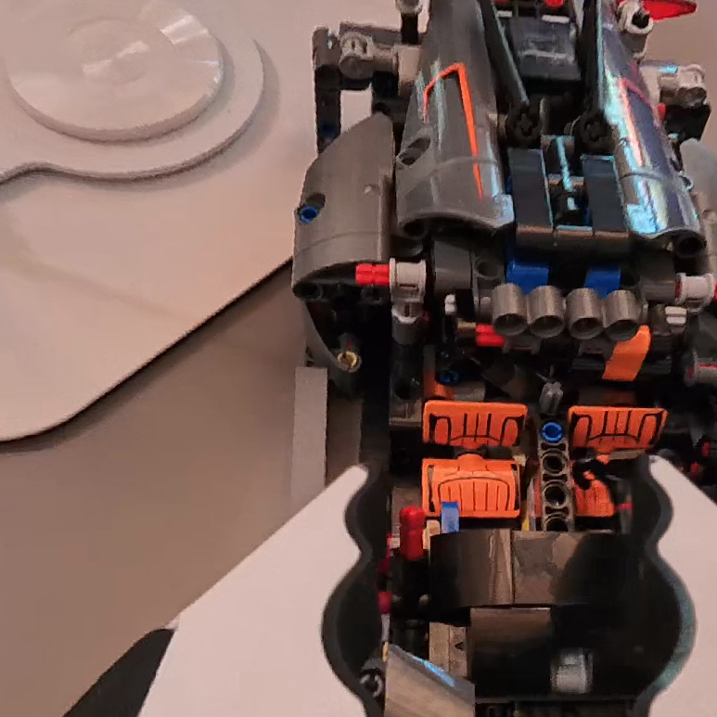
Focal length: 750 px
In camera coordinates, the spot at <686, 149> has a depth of 198 mm.
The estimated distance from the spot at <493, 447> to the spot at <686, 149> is 94 mm.
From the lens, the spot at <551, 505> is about 156 mm away.
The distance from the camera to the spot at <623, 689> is 129 mm.
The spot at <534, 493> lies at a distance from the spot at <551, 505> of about 8 mm.
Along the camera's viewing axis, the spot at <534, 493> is 164 mm out.
